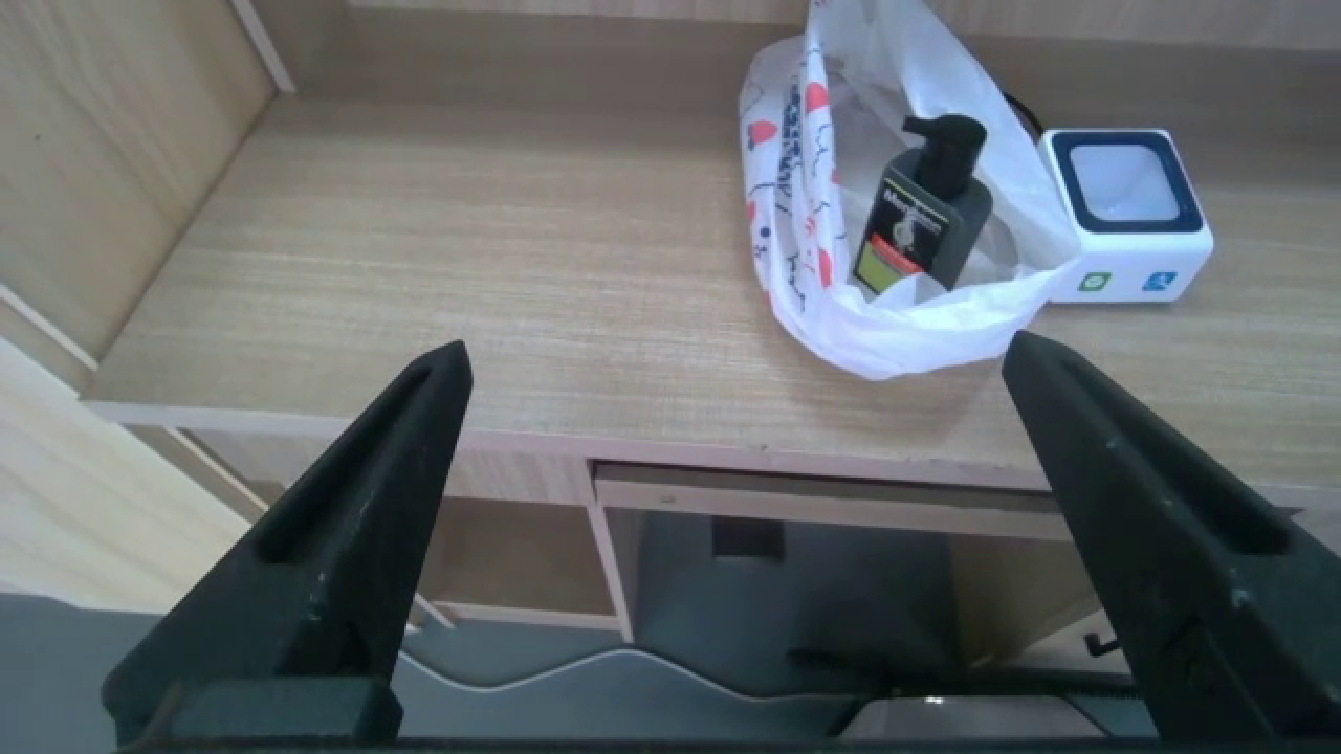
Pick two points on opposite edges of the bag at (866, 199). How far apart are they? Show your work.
True span ≈ 19.9 cm
Edge pixels: (754, 258), (1018, 119)
Span in pixels = sqrt((1018 - 754)^2 + (258 - 119)^2) = 298 px
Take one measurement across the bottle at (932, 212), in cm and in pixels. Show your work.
True span ≈ 6.2 cm
Edge pixels: (876, 194), (981, 228)
Span in pixels = sqrt((981 - 876)^2 + (228 - 194)^2) = 110 px
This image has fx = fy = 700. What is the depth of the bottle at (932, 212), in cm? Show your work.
Distance = focal length * true span / span in pixels = 700 * 6.2 / 110 = 39.5 cm
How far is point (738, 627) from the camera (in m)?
0.99
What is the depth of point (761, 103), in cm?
50.5
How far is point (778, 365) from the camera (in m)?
0.43
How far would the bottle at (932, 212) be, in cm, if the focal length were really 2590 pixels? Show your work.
Distance = focal length * true span / span in pixels = 2590 * 6.2 / 110 = 146.0 cm
